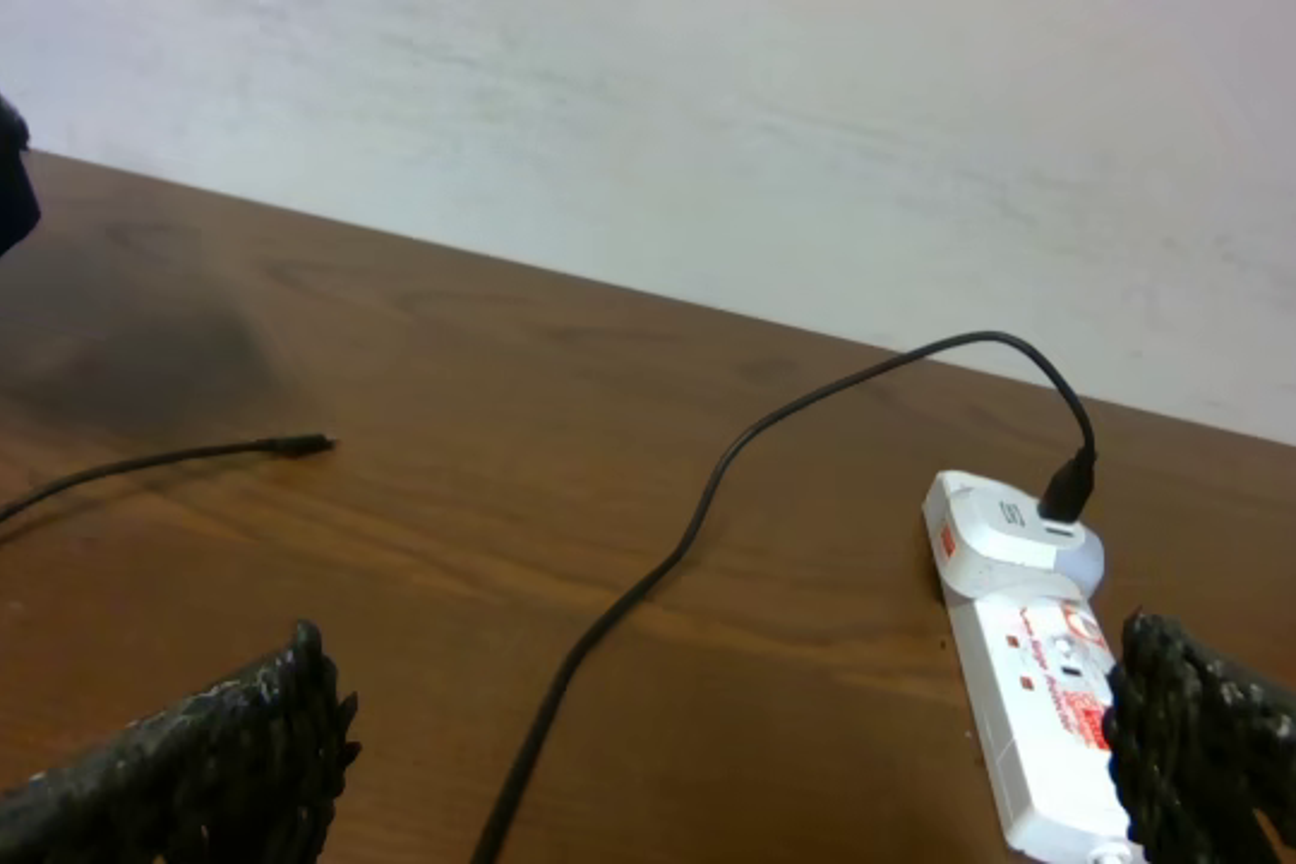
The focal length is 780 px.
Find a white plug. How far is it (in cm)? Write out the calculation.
Position in the image: (1021, 562)
Edges: (968, 684), (1108, 650)
Size in the image = √((1108 - 968)² + (684 - 650)²) = 144 px
Physical size ≈ 6.1 cm
Depth = focal length · physical size / size in the image = 780 · 6.1 / 144 = 33.0 cm
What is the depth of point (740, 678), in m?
0.311
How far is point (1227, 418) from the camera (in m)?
0.629
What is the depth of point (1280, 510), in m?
0.505
